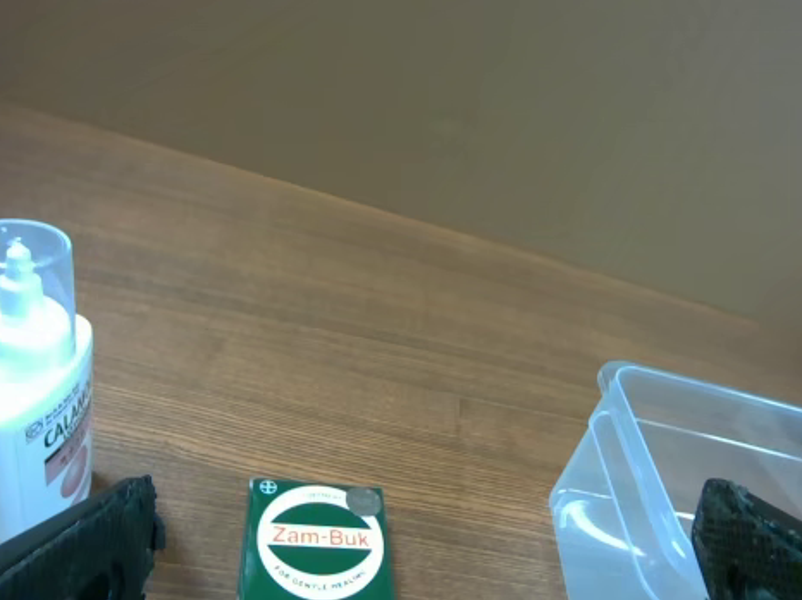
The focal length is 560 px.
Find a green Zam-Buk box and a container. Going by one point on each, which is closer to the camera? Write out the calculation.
Green Zam-Buk box: at (315, 551), depth ≈ 23.8 cm
Container: at (682, 430), depth ≈ 31.8 cm
Compare the depths: 23.8 < 31.8
Closer to the camera: green Zam-Buk box
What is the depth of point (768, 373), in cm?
58.2
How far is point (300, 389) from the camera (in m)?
0.351
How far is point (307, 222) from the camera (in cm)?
53.8
